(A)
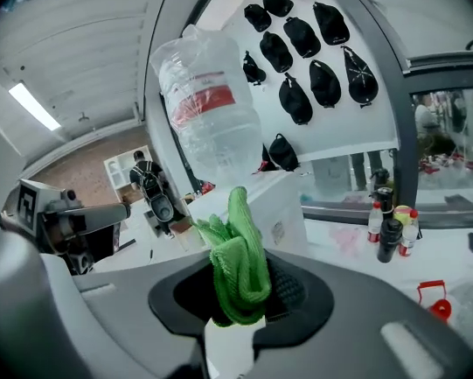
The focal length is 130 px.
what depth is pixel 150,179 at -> 1957 mm.
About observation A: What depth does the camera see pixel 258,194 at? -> 305 mm.
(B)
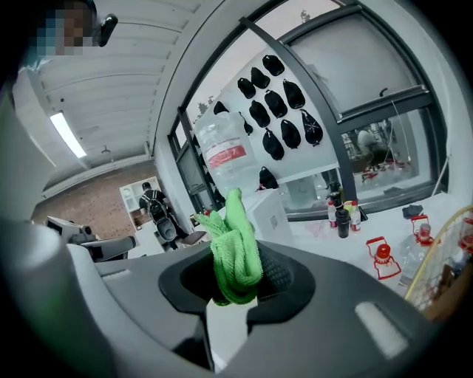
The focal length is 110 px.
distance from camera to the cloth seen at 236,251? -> 81 mm.
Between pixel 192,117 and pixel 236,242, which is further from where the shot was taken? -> Pixel 192,117.
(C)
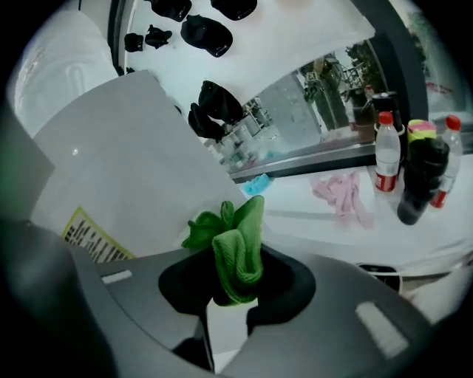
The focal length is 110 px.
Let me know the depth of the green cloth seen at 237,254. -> 83 mm.
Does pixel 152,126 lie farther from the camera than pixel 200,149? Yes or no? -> No.
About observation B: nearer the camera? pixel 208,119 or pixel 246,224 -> Pixel 246,224.
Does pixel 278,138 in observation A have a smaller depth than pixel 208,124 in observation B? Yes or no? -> No.
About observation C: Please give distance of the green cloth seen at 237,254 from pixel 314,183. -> 408 mm.
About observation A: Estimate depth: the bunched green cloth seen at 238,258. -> 83 mm.
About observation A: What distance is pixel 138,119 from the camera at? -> 2508 mm.
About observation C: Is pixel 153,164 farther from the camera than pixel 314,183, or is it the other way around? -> Pixel 314,183.
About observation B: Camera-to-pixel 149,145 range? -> 2682 mm.
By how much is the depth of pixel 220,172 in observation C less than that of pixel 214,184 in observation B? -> 1572 mm.
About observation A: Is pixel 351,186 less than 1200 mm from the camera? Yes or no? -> Yes.
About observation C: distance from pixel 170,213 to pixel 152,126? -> 83 mm.
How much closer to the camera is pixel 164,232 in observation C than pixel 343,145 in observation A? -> 454 mm.
